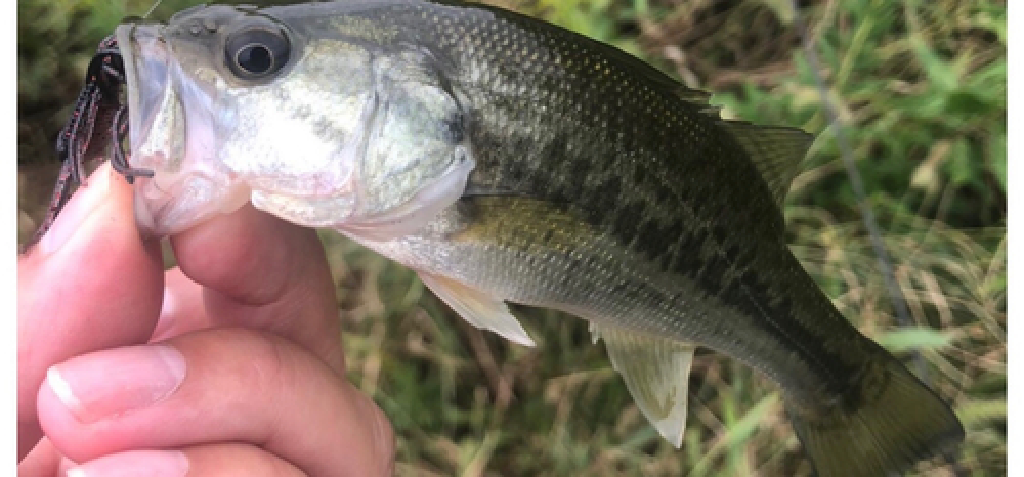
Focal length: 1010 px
The black fishing lure — depth? (in inches) 5.4
What's the grasp width for the black fishing lure? (in inches) 0.5
